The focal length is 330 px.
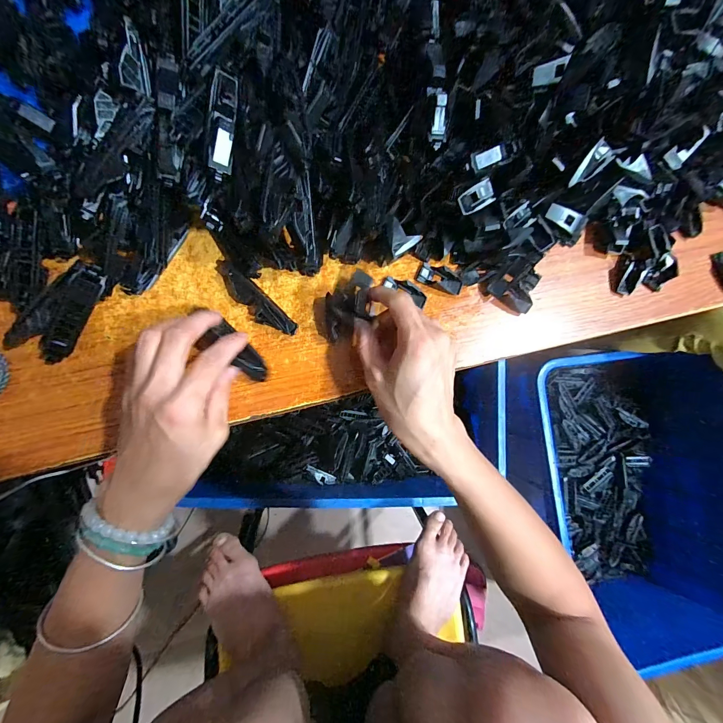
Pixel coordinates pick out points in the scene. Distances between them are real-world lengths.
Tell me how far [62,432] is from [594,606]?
44.6cm

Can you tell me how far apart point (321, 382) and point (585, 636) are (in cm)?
27.4

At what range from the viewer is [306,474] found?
631 mm

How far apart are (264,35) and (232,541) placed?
1.828 ft

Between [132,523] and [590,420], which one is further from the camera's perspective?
[590,420]

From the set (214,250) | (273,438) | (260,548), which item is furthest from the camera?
(260,548)

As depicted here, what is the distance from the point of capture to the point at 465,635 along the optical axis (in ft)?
1.57

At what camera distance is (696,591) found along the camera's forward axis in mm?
752

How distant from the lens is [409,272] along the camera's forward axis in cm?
31.1

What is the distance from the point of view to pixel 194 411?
223 millimetres

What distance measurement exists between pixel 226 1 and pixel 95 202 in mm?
171

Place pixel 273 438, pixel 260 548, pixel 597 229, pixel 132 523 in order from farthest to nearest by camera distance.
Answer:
pixel 260 548 → pixel 273 438 → pixel 597 229 → pixel 132 523

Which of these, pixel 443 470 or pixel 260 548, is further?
pixel 260 548

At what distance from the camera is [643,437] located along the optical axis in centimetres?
70.7

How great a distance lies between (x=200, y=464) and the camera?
0.778 ft

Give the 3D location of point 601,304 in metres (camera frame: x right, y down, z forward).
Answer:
(0.236, -0.056, 0.330)

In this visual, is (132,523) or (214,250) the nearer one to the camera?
(132,523)

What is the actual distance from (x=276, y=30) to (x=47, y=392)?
0.33 meters

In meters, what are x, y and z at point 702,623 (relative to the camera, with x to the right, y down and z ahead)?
(0.755, 0.579, 0.740)

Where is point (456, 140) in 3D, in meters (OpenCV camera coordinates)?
(0.082, -0.191, 0.289)

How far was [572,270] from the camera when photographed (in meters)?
0.33

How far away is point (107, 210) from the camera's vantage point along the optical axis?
0.823ft

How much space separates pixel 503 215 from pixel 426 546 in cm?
43.3
